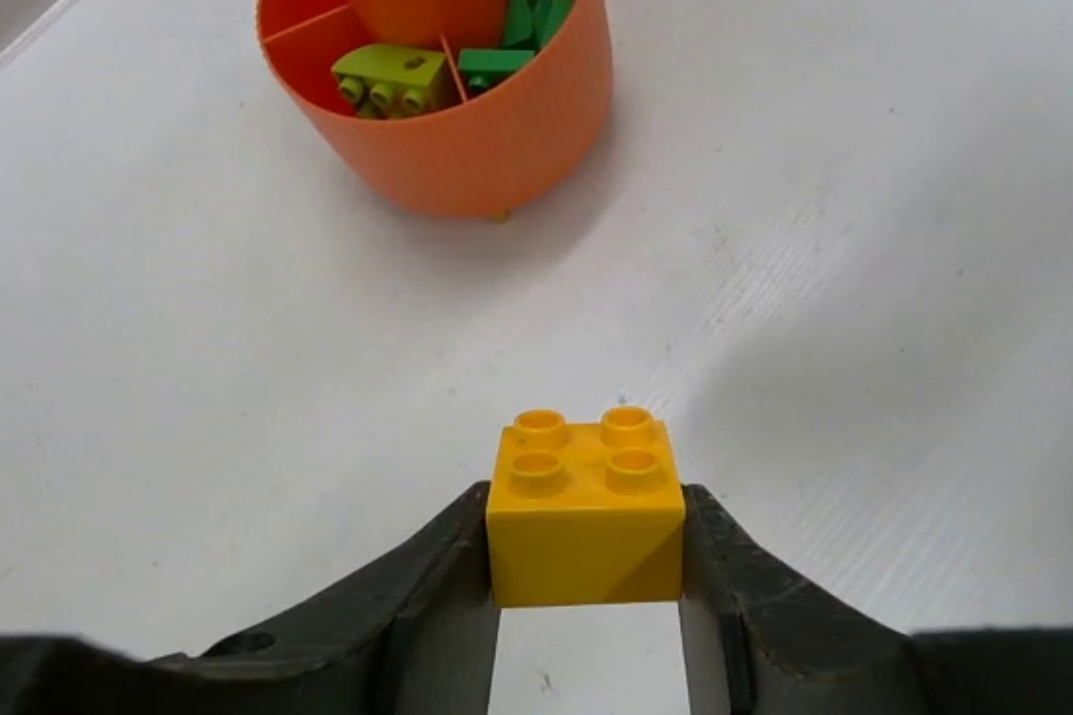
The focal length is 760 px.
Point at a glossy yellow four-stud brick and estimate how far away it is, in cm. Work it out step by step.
Pixel: (586, 513)
Edge pixels: (486, 510), (682, 502)
Size in the image = √((682 − 486)² + (510 − 502)²) = 196 px
True size ≈ 3.2 cm
Depth = focal length × true size / size in the image = 760 × 3.2 / 196 = 12.4 cm
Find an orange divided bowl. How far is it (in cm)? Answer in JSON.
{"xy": [498, 129], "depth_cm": 31.3}
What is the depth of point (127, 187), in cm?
43.3
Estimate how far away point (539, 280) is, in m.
0.376
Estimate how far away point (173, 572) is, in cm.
35.9
